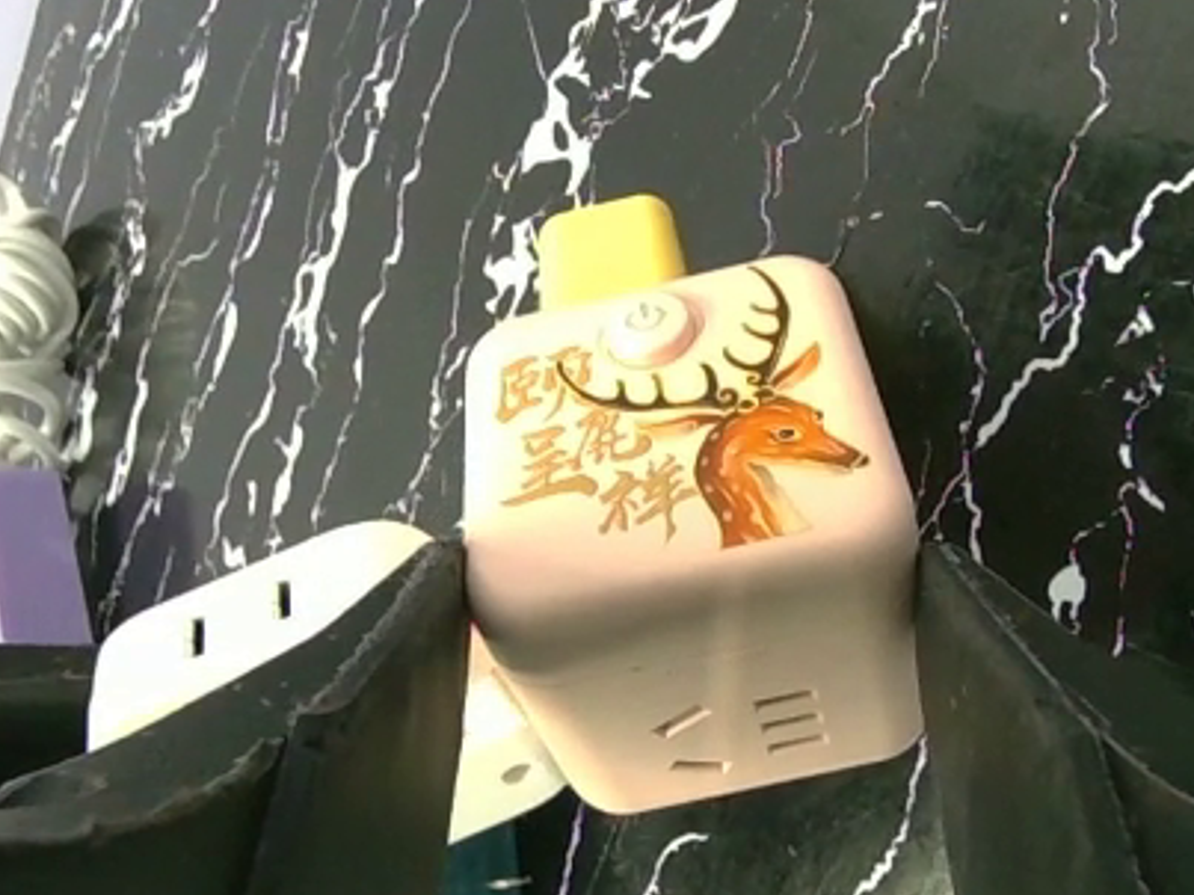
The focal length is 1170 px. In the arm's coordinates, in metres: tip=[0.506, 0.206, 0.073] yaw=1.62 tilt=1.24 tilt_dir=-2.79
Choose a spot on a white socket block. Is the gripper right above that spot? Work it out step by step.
White socket block: pixel (688, 526)
Spot straight below the gripper: (697, 569)
Error right in the picture ≈ 0.006 m
Error up in the picture ≈ 0.004 m
Picture right, in the arm's axes = (cos(yaw), sin(yaw)) = (cos(1.62), sin(1.62)) = (-0.049, 0.999)
Picture up, in the arm's axes = (-sin(yaw), cos(yaw)) = (-0.999, -0.049)
Move = error right × picture right + error up × picture up = 0.006 × (-0.049, 0.999) + 0.004 × (-0.999, -0.049) = (-0.004, 0.006) m
Target = tip + move = (0.506, 0.206) + (-0.004, 0.006) = (0.502, 0.212) m
Distance to move = √((-0.004)² + 0.006²) = 0.007 m
Lined up (within 0.02 m)? 0.007 < 0.02, so yes
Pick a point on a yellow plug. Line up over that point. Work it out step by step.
Yellow plug: pixel (602, 250)
Spot straight below the gripper: (697, 569)
Error right in the picture ≈ -0.036 m
Error up in the picture ≈ 0.060 m
Picture right, in the arm's axes = (cos(yaw), sin(yaw)) = (cos(1.62), sin(1.62)) = (-0.049, 0.999)
Picture up, in the arm's axes = (-sin(yaw), cos(yaw)) = (-0.999, -0.049)
Move = error right × picture right + error up × picture up = -0.036 × (-0.049, 0.999) + 0.060 × (-0.999, -0.049) = (-0.058, -0.039) m
Target = tip + move = (0.506, 0.206) + (-0.058, -0.039) = (0.448, 0.167) m
Distance to move = √((-0.058)² + (-0.039)²) = 0.070 m
Lined up already (within 0.02 m)? 0.070 ≥ 0.02, so no
